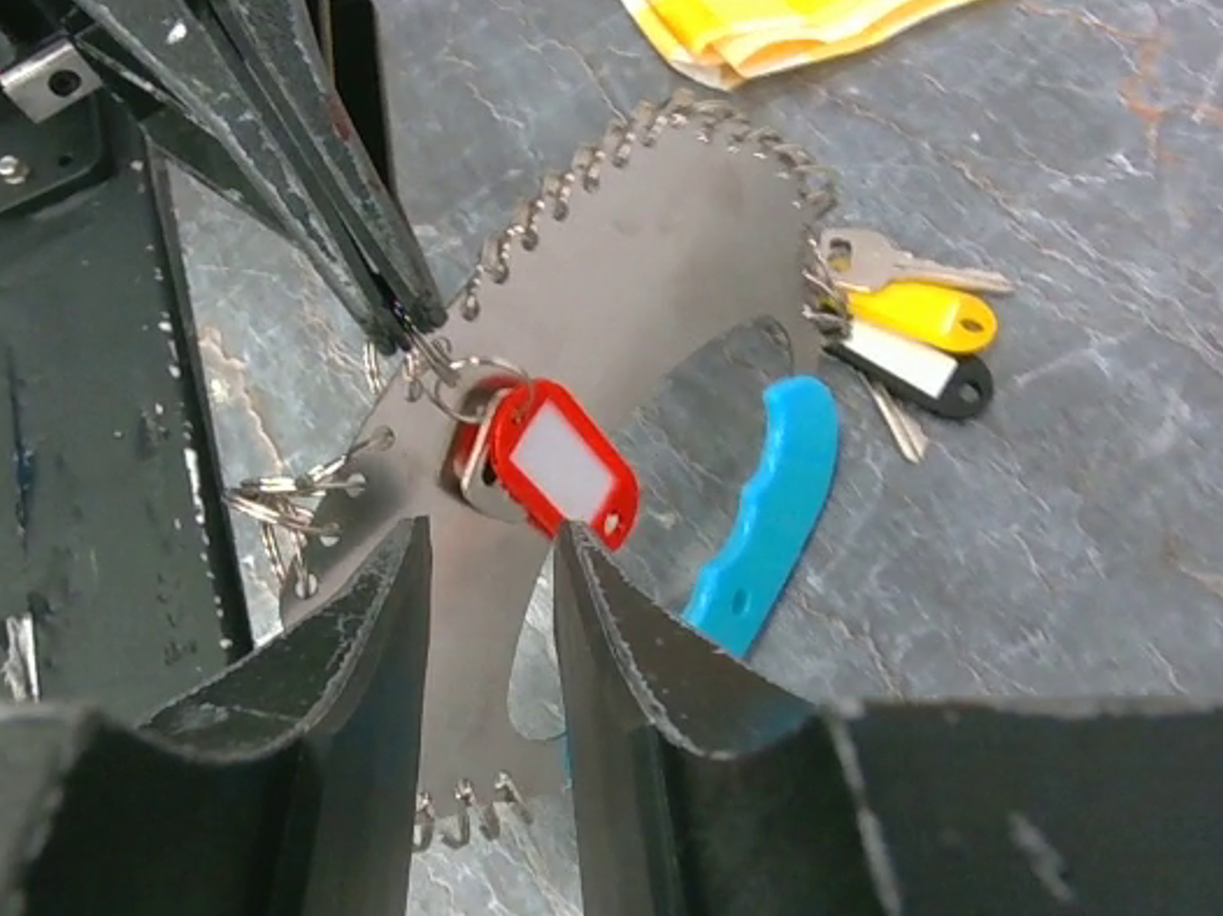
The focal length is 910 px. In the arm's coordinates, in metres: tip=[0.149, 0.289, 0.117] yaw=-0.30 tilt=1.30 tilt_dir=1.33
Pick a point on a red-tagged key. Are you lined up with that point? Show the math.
Red-tagged key: pixel (552, 456)
Spot straight below the gripper: (581, 654)
Error right in the image: about 0.008 m (measured in the arm's xy plane; from this camera angle, the point appears left of the landing spot)
Error up in the image: about 0.020 m
Image right, in the arm's axes = (cos(yaw), sin(yaw)) = (cos(-0.30), sin(-0.30)) = (0.955, -0.296)
Image up, in the arm's axes = (-sin(yaw), cos(yaw)) = (0.296, 0.955)
Move = error right * image right + error up * image up = 0.008 * (0.955, -0.296) + 0.020 * (0.296, 0.955) = (0.014, 0.017) m
Goal = tip + move = (0.149, 0.289) + (0.014, 0.017) = (0.163, 0.306) m
Length of the move = sqrt(0.014^2 + 0.017^2) = 0.022 m
Lined up (within 0.02 m)? 0.022 >= 0.02, so no
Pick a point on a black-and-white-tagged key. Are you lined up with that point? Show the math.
Black-and-white-tagged key: pixel (952, 387)
Spot straight below the gripper: (581, 654)
Error right in the image: about 0.103 m
Error up in the image: about 0.064 m
Image right, in the arm's axes = (cos(yaw), sin(yaw)) = (cos(-0.30), sin(-0.30)) = (0.955, -0.296)
Image up, in the arm's axes = (-sin(yaw), cos(yaw)) = (0.296, 0.955)
Move = error right * image right + error up * image up = 0.103 * (0.955, -0.296) + 0.064 * (0.296, 0.955) = (0.117, 0.031) m
Goal = tip + move = (0.149, 0.289) + (0.117, 0.031) = (0.266, 0.320) m
Length of the move = sqrt(0.117^2 + 0.031^2) = 0.121 m
Lined up (within 0.02 m)? 0.121 >= 0.02, so no
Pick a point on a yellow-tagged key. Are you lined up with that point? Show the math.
Yellow-tagged key: pixel (952, 321)
Spot straight below the gripper: (581, 654)
Error right in the image: about 0.105 m
Error up in the image: about 0.081 m
Image right, in the arm's axes = (cos(yaw), sin(yaw)) = (cos(-0.30), sin(-0.30)) = (0.955, -0.296)
Image up, in the arm's axes = (-sin(yaw), cos(yaw)) = (0.296, 0.955)
Move = error right * image right + error up * image up = 0.105 * (0.955, -0.296) + 0.081 * (0.296, 0.955) = (0.124, 0.046) m
Goal = tip + move = (0.149, 0.289) + (0.124, 0.046) = (0.273, 0.335) m
Length of the move = sqrt(0.124^2 + 0.046^2) = 0.132 m
Lined up (within 0.02 m)? 0.132 >= 0.02, so no
